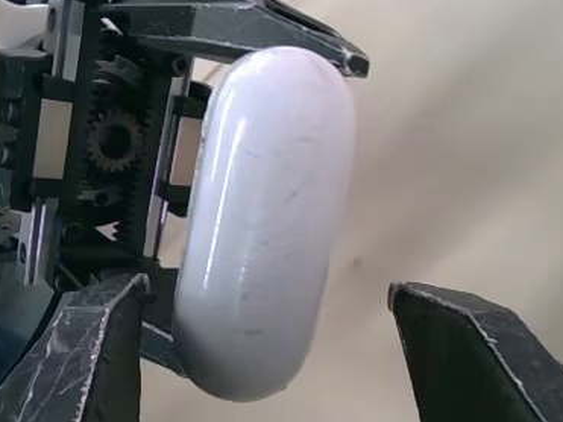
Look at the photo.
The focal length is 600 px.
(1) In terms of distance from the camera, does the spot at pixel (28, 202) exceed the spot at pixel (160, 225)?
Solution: nope
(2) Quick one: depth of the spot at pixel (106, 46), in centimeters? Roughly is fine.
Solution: 14
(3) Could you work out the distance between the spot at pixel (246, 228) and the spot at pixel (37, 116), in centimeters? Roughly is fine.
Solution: 8
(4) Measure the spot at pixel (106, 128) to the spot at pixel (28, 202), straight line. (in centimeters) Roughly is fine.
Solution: 3
